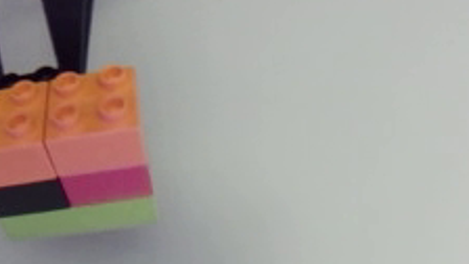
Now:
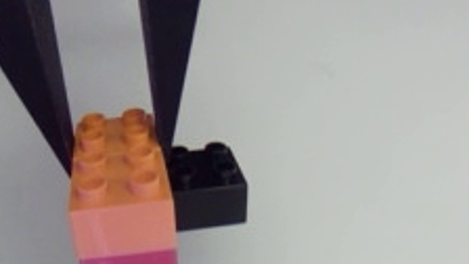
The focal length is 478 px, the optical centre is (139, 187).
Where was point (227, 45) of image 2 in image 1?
out of view
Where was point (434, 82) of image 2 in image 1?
out of view
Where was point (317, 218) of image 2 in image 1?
[217, 154]
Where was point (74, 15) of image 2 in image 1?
out of view
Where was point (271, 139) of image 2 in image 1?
[157, 80]
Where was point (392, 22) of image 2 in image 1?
out of view
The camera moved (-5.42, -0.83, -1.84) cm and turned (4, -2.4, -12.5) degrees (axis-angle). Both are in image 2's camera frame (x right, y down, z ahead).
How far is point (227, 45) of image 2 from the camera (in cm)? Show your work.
In image 1: out of view, so can't triangulate
Depth ≈ 38.1 cm
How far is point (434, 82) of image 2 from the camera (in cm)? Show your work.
In image 1: out of view, so can't triangulate
Depth ≈ 33.7 cm
